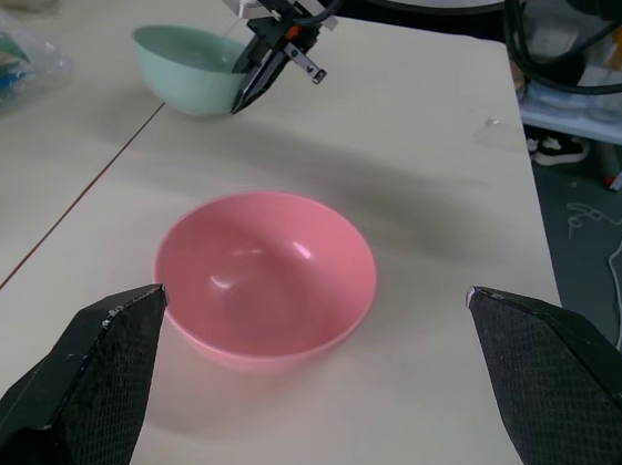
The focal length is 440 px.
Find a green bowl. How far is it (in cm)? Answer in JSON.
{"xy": [185, 69], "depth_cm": 36.0}
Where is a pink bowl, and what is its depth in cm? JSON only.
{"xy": [265, 277], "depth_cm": 29.3}
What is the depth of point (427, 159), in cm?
41.1
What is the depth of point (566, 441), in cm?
6.8
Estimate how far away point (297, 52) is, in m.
0.347
